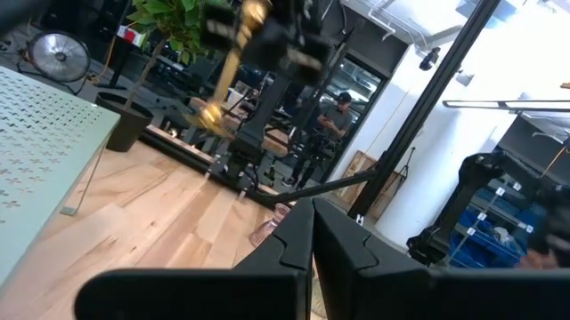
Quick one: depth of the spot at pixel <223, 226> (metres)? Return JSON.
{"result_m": 0.596}
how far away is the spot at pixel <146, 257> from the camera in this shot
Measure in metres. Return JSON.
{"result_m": 0.392}
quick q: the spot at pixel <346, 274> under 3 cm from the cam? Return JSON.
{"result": false}
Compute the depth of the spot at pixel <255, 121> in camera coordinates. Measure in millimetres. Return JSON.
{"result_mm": 788}
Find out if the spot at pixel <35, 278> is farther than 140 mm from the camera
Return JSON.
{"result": true}
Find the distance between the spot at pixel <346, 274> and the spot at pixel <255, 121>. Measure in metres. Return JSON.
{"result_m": 0.742}
